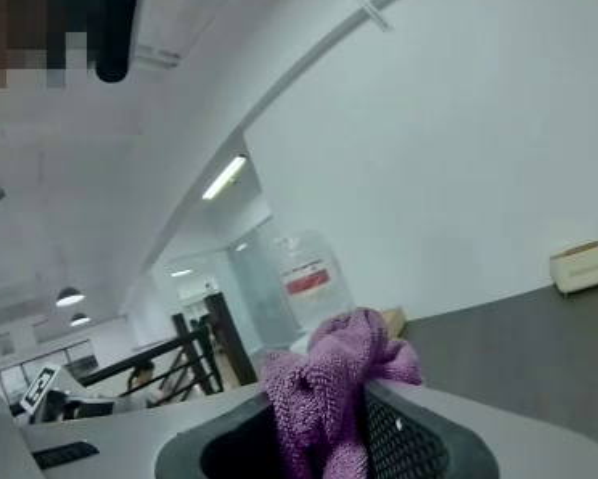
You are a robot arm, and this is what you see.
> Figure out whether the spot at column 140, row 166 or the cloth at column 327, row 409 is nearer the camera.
The cloth at column 327, row 409
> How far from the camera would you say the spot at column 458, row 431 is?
Roughly 4.6 centimetres
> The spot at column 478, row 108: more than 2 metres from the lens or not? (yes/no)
No
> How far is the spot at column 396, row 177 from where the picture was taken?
Roughly 95.5 centimetres
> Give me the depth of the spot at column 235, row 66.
Roughly 150.7 centimetres
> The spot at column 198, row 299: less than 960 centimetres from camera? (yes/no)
Yes
